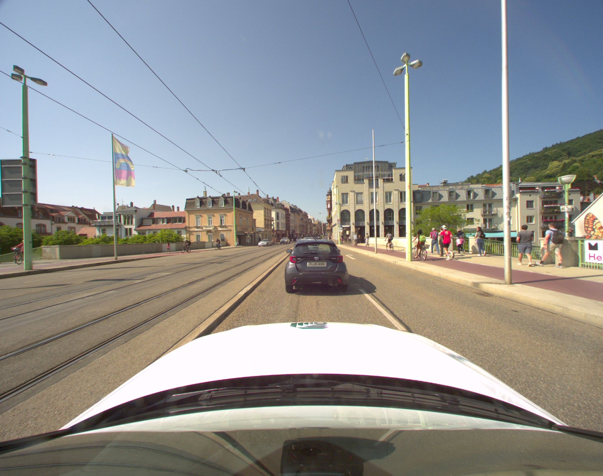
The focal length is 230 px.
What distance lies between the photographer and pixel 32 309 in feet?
16.4

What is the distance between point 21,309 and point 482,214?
55328mm

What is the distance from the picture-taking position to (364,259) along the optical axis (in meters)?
15.8

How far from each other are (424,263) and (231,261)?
36.9 feet

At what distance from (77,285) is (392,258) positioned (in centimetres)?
1436

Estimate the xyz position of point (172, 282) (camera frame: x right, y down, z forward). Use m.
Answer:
(-4.54, 1.56, 7.69)

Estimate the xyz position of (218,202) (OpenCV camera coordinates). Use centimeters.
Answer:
(-1876, -731, 4834)

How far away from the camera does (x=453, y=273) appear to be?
26.4 ft

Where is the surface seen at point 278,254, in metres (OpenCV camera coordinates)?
(-2.52, 1.57, 20.63)

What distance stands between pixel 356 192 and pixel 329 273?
4112 centimetres

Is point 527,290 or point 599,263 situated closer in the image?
point 527,290

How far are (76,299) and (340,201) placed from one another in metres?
42.1

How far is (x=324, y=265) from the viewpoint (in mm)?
6088

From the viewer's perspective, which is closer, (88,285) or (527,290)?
(527,290)

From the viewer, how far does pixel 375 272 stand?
31.6 ft

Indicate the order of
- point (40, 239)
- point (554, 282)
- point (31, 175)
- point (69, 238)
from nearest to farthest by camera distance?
point (554, 282), point (31, 175), point (69, 238), point (40, 239)

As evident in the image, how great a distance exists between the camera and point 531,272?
7604mm

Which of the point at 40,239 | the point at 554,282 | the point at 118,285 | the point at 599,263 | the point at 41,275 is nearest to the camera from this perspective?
the point at 554,282

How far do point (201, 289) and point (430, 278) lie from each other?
7.79 metres

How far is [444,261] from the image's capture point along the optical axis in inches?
438

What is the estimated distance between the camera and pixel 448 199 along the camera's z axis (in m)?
44.1

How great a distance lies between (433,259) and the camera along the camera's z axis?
12.0 m

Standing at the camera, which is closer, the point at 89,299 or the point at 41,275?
the point at 89,299
